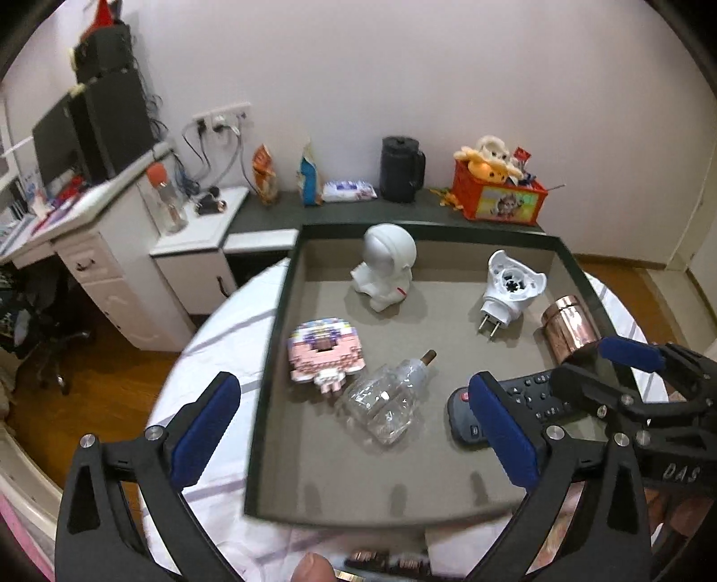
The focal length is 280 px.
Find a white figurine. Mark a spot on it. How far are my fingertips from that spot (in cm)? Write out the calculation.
Where the fingertips would meet: pixel (351, 366), depth: about 13.1 cm
White figurine: pixel (384, 277), depth: about 22.8 cm
Ahead = object depth - fingertip depth = 22.8 - 13.1 = 9.7 cm
Right of the fingertips: about 2.8 cm
Down from the fingertips: about -4.8 cm
Total distance = sqrt(ahead^2 + right^2 + down^2) = sqrt(9.7^2 + 2.8^2 + (-4.8)^2) = 11.2 cm
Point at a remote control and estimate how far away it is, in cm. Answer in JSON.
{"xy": [531, 391], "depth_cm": 17.2}
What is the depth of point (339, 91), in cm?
77.6
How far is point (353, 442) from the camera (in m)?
0.17
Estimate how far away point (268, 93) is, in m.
0.76
